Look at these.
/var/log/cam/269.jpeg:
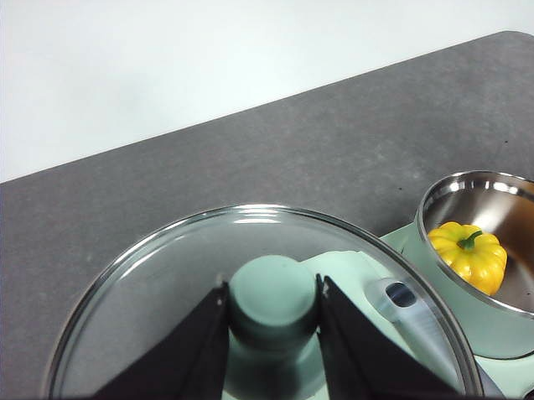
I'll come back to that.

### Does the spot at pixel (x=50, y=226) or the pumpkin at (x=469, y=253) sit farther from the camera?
the spot at pixel (x=50, y=226)

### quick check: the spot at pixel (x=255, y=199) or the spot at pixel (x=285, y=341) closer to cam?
the spot at pixel (x=285, y=341)

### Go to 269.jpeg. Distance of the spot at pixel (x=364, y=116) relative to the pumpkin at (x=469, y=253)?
about 386 mm

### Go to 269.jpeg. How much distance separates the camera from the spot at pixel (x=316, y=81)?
about 738 mm

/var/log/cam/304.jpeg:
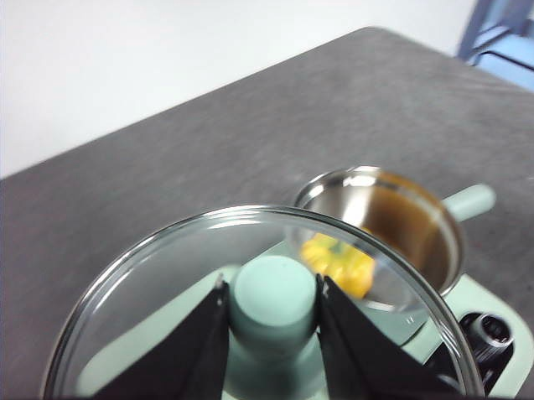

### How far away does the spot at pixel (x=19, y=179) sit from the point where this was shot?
about 568 mm

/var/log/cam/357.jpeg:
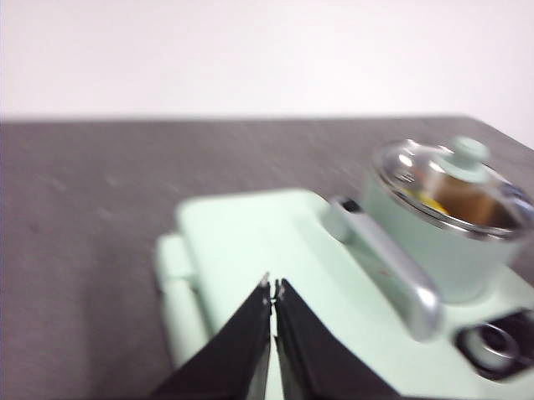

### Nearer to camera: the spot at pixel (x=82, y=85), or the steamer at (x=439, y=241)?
the steamer at (x=439, y=241)

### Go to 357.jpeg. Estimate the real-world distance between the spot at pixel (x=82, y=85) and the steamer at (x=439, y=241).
about 588 mm

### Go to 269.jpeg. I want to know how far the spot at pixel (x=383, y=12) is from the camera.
about 702 mm

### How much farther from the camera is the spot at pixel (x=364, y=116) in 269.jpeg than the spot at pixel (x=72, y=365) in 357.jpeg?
365 mm

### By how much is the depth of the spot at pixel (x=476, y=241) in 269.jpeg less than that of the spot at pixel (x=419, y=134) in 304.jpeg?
314 mm

